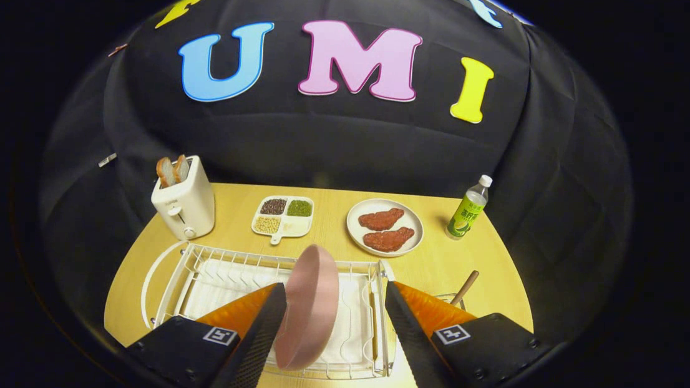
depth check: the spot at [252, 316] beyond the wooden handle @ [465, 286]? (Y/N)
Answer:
N.
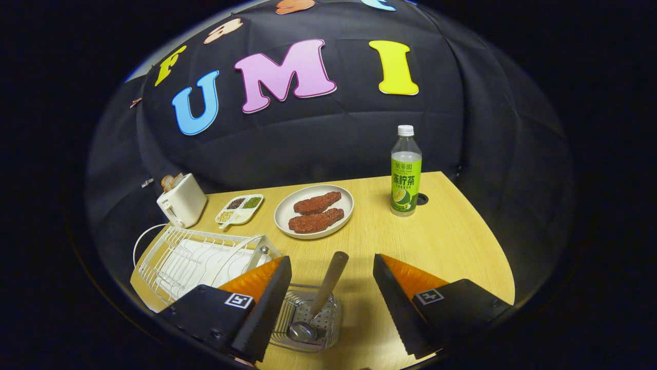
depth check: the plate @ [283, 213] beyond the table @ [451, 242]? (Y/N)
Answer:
Y.
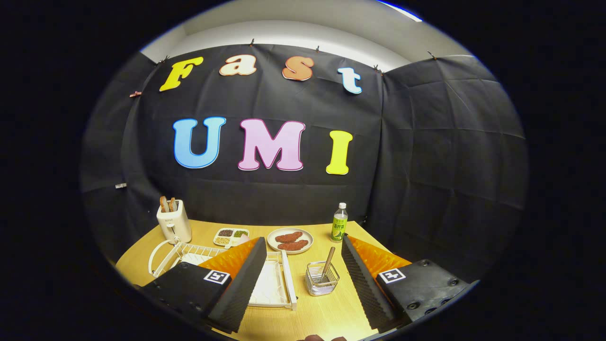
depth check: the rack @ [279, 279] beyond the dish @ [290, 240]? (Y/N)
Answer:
N.
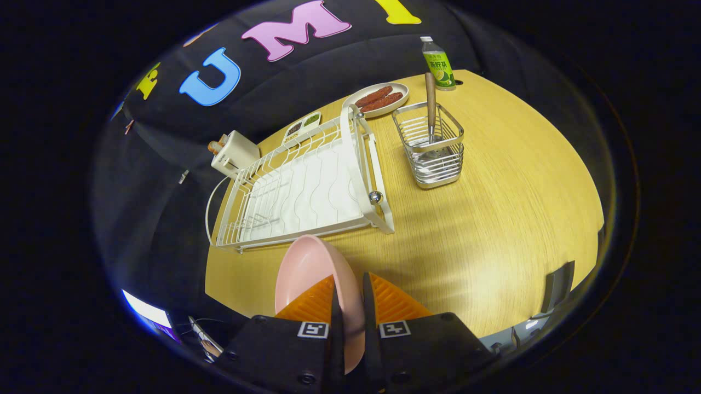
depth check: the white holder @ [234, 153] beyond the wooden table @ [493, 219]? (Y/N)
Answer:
Y.
